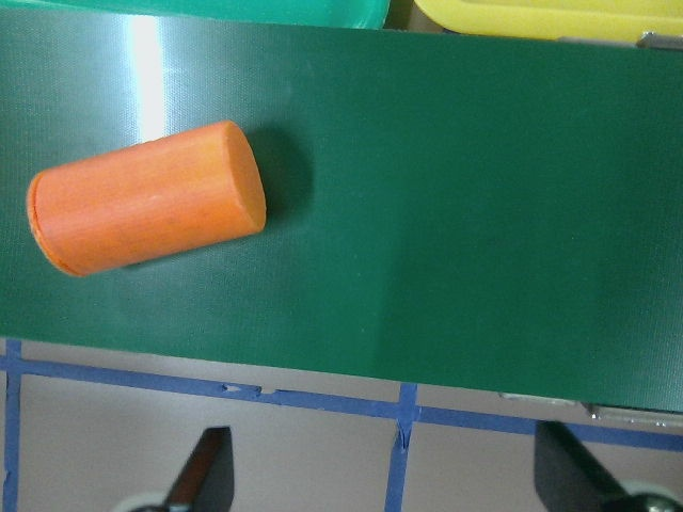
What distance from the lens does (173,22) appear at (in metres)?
0.212

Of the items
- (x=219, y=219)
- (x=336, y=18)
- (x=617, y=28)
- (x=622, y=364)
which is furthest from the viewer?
(x=336, y=18)

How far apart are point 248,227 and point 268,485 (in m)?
0.193

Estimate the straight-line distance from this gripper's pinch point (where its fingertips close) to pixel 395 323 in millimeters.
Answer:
64

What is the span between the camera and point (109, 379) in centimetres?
30.7

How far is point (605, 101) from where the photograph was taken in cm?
20.3

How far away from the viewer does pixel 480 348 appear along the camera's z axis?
21.5cm

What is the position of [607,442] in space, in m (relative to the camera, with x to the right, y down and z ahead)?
(0.155, 0.109, 0.290)

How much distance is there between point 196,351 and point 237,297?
0.031m

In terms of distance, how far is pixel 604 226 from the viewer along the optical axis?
208 mm

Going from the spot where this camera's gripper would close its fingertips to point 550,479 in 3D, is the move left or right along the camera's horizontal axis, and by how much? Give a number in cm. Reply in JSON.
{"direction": "right", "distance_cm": 4.4}

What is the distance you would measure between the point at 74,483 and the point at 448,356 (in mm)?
261

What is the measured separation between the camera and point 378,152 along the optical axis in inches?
8.32

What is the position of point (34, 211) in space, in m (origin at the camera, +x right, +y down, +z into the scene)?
(-0.117, -0.017, 0.187)

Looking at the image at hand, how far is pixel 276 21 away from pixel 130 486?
11.69 inches

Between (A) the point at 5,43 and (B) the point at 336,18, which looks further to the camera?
(B) the point at 336,18

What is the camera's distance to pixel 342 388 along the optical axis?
0.976 feet

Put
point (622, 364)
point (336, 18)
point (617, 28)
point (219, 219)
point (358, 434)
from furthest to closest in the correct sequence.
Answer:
1. point (358, 434)
2. point (336, 18)
3. point (617, 28)
4. point (622, 364)
5. point (219, 219)

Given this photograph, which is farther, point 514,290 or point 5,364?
point 5,364

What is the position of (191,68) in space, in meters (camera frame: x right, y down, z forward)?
(-0.066, -0.081, 0.214)

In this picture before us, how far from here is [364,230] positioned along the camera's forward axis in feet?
0.705

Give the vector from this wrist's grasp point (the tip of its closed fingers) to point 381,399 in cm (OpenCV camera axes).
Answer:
(1.1, 2.8, 13.7)

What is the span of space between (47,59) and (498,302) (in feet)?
0.739

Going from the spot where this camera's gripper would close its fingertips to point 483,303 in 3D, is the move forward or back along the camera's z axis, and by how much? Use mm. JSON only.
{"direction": "forward", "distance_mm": 54}

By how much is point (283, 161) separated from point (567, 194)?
0.121m

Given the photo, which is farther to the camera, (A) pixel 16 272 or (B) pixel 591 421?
(B) pixel 591 421

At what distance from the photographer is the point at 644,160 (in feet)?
0.669
